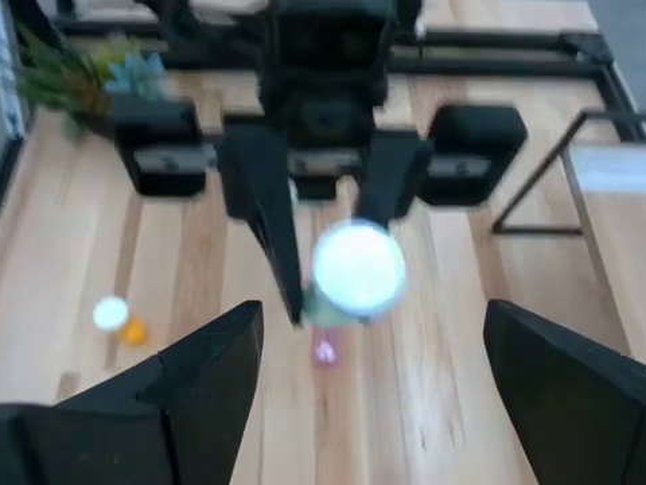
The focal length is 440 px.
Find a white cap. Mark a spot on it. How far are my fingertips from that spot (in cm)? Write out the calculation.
Where the fingertips would meet: at (377, 320), depth ≈ 10.9 cm
White cap: at (358, 262), depth ≈ 11.9 cm
Ahead = object depth - fingertip depth = 11.9 - 10.9 = 1.0 cm
Right of the fingertips ≈ -0.4 cm
Down from the fingertips ≈ -1.4 cm
Distance = √(ahead² + right² + down²) = √(1.0² + (-0.4)² + (-1.4)²) = 1.8 cm
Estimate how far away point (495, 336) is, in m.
0.100
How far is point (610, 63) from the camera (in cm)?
59.2
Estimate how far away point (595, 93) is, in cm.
59.1
